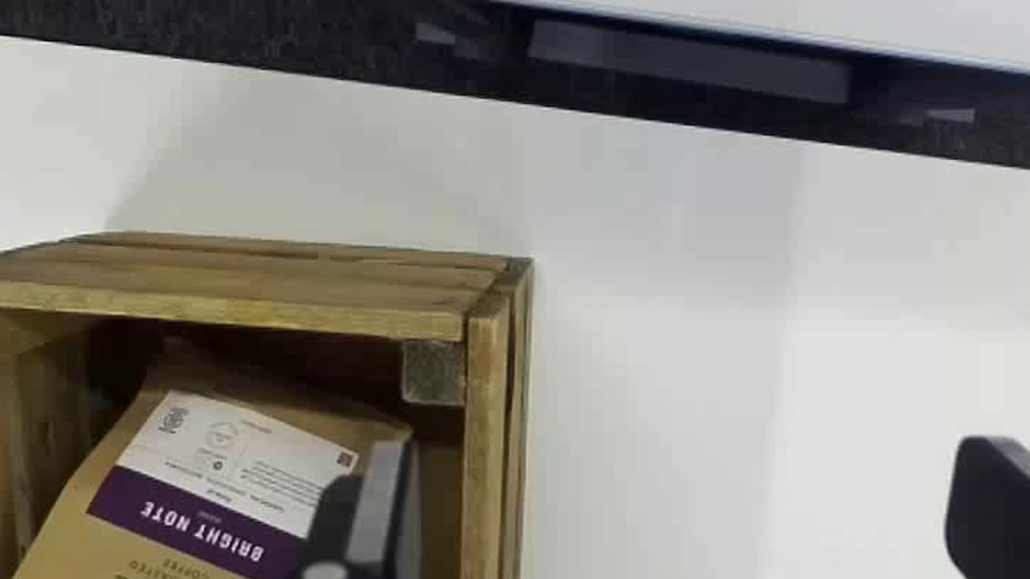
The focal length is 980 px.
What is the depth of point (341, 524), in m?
0.132
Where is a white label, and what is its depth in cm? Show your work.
Position in the image: (211, 448)
Edges: (219, 504), (257, 411)
Apparent size = sqrt((257 - 219)**2 + (504 - 411)**2) = 100 px
True size ~ 4.5 cm
Depth = focal length * true size / apparent size = 980 * 4.5 / 100 = 44.1 cm
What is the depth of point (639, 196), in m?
0.448
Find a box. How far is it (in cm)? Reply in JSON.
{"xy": [395, 327], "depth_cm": 33.1}
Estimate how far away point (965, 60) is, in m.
0.406
